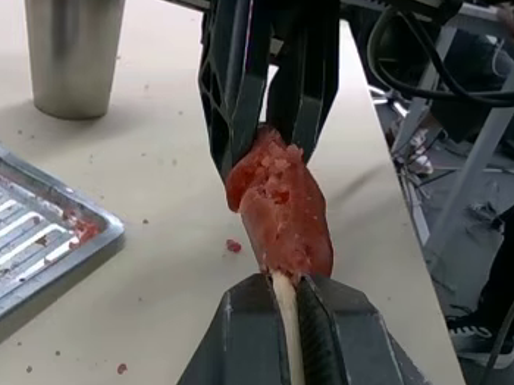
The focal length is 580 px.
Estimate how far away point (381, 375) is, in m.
0.07
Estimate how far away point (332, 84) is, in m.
0.18
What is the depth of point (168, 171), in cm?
32.2
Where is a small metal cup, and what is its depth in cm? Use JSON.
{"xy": [71, 36], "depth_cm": 34.2}
